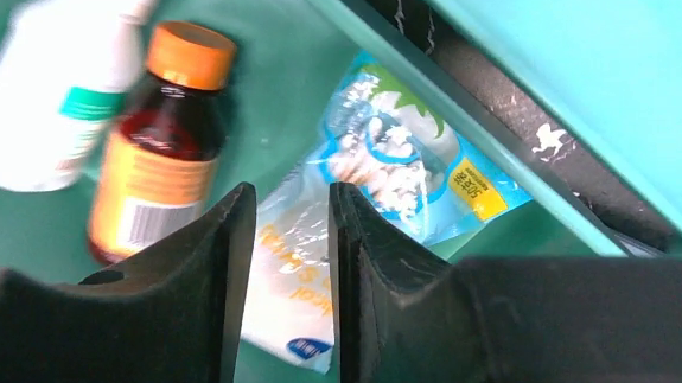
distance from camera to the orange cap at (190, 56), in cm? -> Roughly 16.1 centimeters from the viewpoint.
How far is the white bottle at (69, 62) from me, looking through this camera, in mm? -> Looks like 159 millimeters.
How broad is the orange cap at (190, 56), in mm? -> The orange cap at (190, 56): about 28 millimeters.
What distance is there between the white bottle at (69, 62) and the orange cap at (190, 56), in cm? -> That's roughly 4.2 centimeters.
